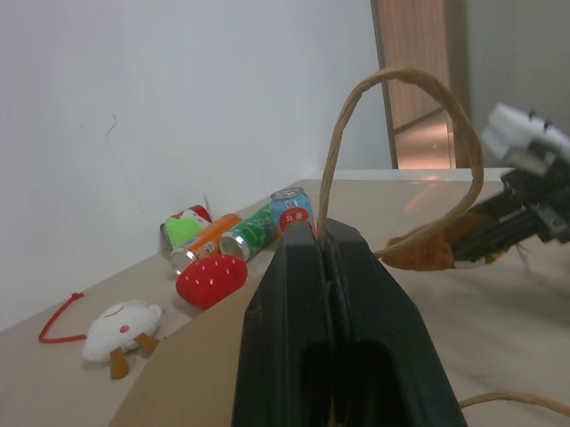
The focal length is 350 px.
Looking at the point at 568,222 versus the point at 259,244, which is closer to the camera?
the point at 568,222

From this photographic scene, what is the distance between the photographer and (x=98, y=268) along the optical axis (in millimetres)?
621

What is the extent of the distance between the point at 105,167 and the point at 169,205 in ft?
0.459

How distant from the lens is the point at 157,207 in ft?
2.269

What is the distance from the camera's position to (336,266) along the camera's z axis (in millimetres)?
70

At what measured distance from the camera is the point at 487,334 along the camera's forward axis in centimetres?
30.7

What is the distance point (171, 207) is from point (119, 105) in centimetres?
21.3

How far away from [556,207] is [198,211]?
572mm

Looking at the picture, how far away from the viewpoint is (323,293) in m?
0.066

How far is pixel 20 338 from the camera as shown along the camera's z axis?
1.633 feet

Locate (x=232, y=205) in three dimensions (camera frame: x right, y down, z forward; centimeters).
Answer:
(-12.2, -2.0, 82.1)

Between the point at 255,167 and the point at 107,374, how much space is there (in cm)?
57.8

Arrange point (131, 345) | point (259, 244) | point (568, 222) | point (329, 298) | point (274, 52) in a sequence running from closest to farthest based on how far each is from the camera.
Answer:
point (329, 298)
point (568, 222)
point (131, 345)
point (259, 244)
point (274, 52)

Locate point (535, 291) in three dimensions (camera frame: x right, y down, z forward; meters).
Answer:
(0.248, 0.076, 0.343)

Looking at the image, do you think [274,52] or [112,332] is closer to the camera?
[112,332]

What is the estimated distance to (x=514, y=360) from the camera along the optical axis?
0.276 meters

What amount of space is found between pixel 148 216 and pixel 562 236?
63.5cm

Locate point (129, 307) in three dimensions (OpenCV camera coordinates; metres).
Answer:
(-0.186, 0.112, 0.418)

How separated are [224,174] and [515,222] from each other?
24.88 inches

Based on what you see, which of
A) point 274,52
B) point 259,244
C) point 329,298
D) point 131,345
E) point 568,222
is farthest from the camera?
point 274,52

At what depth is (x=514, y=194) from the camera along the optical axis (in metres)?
0.252

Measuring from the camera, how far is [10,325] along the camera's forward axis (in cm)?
53.5

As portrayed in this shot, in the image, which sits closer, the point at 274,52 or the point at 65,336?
the point at 65,336
